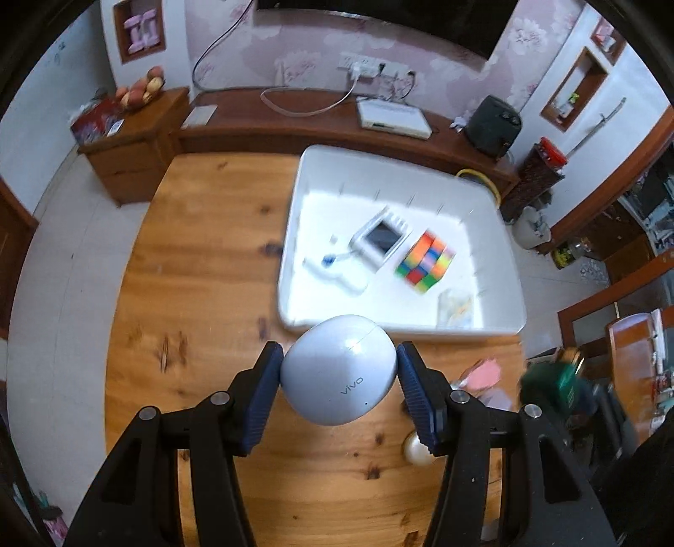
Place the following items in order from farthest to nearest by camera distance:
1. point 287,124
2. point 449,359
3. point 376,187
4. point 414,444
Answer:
1. point 287,124
2. point 376,187
3. point 449,359
4. point 414,444

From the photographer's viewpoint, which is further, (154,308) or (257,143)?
(257,143)

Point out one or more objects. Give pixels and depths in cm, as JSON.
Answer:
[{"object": "table", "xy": [202, 261], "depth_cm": 31.7}, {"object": "white bin", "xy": [497, 236], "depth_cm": 33.8}]

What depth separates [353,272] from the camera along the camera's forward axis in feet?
1.081

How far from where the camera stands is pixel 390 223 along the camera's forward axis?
36.3 cm

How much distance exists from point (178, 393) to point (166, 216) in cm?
26.2

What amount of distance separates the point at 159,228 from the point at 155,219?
2.4 centimetres

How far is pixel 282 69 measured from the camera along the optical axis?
90.4cm

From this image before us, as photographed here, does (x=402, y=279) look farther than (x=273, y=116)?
No

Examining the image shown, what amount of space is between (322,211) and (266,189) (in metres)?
0.100

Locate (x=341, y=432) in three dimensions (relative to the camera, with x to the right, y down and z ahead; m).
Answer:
(0.004, 0.177, 0.268)

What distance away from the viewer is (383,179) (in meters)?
0.363

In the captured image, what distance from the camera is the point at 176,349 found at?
10.53 inches

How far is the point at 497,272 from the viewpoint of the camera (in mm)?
334

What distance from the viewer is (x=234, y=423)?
0.069m

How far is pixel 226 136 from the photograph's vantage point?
87.5cm

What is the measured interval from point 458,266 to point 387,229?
0.138 m

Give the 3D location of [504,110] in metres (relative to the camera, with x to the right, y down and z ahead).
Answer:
(0.796, -0.821, 0.840)
